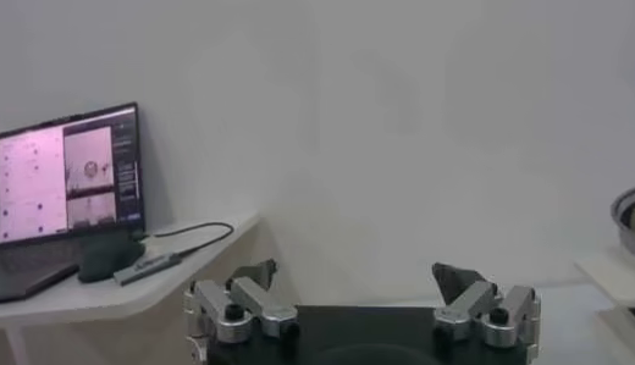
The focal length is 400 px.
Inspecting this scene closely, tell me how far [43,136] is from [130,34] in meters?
0.303

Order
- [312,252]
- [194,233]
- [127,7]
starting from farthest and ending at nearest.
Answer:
[127,7]
[312,252]
[194,233]

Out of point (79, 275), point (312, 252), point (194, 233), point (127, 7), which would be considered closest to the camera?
point (79, 275)

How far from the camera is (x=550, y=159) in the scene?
647mm

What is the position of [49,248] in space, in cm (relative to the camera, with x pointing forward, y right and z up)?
(79.3, -51.0, -12.5)

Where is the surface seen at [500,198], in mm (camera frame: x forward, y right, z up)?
(675, 314, -27)

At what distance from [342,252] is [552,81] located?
0.467 metres

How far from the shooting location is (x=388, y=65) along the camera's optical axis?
0.706 metres

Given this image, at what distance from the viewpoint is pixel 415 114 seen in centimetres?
70.1

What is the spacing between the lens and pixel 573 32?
616 millimetres

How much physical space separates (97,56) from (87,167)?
240 millimetres

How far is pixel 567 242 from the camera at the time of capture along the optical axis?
0.653 meters

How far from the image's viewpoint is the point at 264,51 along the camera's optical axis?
770 mm

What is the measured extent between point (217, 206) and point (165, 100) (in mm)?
245

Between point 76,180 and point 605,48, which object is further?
point 76,180

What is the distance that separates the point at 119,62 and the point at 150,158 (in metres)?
0.213

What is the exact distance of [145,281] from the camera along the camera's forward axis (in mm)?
518

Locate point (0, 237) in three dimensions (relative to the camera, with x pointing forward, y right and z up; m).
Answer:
(0.908, -0.687, -0.119)

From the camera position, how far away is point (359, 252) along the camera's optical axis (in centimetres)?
75.5

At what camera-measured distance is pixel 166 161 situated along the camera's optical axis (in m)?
0.856

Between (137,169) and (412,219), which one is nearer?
(412,219)

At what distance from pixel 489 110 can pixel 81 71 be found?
0.847 metres

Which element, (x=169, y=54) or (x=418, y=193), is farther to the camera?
(x=169, y=54)
